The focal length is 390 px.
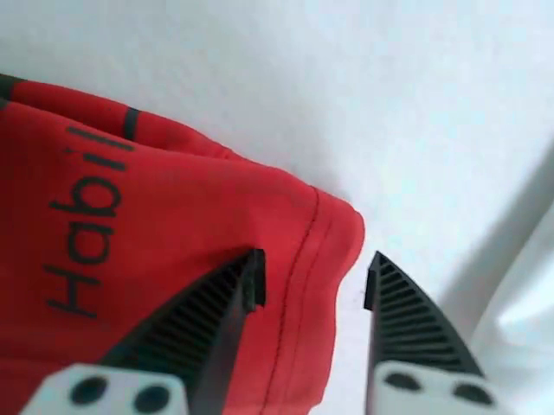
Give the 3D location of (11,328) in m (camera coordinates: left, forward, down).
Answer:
(0.087, 0.124, 0.038)

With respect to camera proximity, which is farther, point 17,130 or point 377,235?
point 377,235

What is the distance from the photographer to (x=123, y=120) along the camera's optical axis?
13.0 cm

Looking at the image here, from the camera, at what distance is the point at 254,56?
5.08 inches

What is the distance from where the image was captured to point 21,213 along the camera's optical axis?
0.12 m

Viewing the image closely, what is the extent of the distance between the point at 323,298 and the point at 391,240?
38 millimetres

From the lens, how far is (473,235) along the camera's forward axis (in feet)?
0.49

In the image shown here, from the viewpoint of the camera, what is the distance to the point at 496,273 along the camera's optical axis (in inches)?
6.16

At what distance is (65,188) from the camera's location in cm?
11.7

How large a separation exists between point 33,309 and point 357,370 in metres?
0.13

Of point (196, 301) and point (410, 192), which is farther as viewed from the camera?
point (410, 192)

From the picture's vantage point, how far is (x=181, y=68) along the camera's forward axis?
0.13 metres

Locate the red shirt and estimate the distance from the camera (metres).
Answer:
[172,258], 0.126 metres

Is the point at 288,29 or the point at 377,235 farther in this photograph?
the point at 377,235

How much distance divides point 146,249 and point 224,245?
2.4 centimetres

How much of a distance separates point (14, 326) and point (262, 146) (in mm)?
100

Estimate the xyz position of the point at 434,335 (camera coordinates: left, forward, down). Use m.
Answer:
(-0.034, 0.090, 0.029)

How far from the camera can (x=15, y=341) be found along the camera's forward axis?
0.12 m
